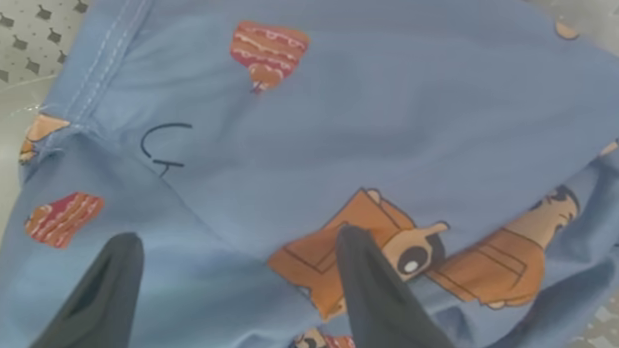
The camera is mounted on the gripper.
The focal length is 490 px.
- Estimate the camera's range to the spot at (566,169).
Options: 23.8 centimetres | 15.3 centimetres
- 15.3 centimetres
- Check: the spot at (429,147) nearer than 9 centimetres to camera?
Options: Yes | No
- No
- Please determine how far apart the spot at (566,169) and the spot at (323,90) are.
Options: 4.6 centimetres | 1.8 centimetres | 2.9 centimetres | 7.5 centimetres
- 7.5 centimetres
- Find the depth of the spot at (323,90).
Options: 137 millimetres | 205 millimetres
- 137 millimetres
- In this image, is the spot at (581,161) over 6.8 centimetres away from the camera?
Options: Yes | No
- Yes
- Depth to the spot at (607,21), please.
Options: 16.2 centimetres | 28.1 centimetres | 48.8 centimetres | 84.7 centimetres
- 16.2 centimetres
